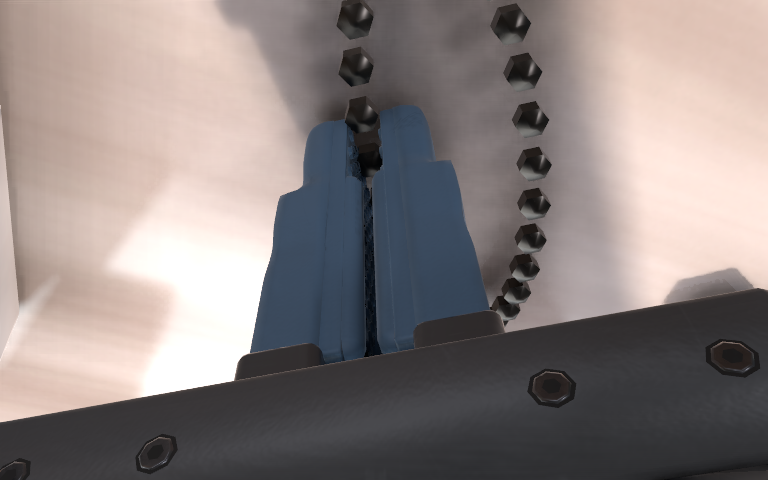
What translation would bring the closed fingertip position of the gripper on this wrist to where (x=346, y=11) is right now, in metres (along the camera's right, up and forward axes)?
(-0.006, 0.027, -0.030)

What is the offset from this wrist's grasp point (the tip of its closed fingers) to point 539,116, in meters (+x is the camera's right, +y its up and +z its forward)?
(0.038, 0.009, -0.014)

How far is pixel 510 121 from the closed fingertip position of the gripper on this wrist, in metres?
0.04

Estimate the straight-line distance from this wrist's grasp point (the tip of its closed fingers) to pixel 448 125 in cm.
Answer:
2.1

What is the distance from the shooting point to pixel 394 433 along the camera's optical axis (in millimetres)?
61

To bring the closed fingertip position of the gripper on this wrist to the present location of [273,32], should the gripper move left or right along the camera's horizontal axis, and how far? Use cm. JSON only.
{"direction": "left", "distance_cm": 2.4}

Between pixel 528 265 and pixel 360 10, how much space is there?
0.08 metres

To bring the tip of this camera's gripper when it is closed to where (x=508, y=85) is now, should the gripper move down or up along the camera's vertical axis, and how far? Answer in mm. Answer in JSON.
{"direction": "up", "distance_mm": 18}

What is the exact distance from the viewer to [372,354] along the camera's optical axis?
0.353 feet

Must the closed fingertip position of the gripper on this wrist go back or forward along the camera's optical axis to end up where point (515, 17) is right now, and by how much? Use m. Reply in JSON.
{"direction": "back", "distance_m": 0.028}

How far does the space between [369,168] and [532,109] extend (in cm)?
4.1

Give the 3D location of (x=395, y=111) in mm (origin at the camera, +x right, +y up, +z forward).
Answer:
(3, 30, 139)

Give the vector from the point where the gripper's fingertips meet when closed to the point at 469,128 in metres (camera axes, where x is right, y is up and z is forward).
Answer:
(0.024, 0.009, 0.002)

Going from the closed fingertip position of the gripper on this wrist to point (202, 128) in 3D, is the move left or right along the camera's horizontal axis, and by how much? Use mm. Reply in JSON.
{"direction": "left", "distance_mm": 44}

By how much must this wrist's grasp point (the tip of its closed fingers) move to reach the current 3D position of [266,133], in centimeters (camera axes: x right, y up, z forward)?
(-2.8, 0.7, 0.0)

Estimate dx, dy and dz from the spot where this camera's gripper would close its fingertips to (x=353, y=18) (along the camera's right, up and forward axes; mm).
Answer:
(-4, 26, -30)

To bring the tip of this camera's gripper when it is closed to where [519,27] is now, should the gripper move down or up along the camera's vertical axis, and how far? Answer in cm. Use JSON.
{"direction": "up", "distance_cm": 2.5}

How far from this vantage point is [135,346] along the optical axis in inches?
7.83

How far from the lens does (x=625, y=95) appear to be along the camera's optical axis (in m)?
0.15
